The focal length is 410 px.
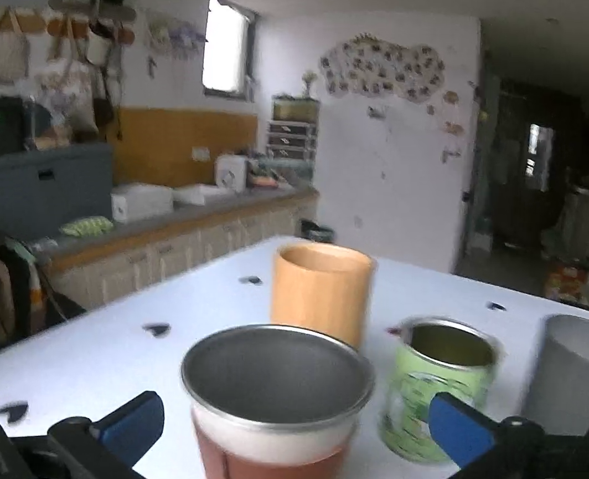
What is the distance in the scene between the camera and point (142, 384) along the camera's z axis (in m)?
0.30

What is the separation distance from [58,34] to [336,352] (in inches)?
81.00

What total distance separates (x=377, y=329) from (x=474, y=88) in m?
2.55

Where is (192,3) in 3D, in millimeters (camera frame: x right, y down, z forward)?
(-639, -1534, 2282)

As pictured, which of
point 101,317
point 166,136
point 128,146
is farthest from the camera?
point 166,136

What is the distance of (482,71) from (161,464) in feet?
10.28

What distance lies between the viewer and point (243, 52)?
3003 millimetres

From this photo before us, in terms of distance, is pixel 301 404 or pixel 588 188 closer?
pixel 301 404

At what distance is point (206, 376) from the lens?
16.8 cm

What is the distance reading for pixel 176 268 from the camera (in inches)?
70.59

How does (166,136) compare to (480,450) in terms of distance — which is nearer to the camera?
(480,450)

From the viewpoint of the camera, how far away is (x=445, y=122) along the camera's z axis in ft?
8.46

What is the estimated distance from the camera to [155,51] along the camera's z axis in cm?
212.0

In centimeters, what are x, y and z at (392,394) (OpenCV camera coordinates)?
(6.5, 10.1, 25.5)

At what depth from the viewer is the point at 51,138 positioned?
52.25 inches

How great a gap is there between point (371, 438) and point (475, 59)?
9.127 feet

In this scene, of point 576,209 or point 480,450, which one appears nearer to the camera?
point 480,450

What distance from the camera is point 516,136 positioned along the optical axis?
12.723 feet

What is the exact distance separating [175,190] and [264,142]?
117.0 cm

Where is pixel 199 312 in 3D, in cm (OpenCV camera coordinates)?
(-10.6, 8.0, 44.5)

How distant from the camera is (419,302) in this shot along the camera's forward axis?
0.52 metres

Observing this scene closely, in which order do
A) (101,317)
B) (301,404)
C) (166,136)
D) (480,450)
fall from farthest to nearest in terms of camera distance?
(166,136), (101,317), (301,404), (480,450)

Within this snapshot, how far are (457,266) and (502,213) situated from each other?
151.5cm
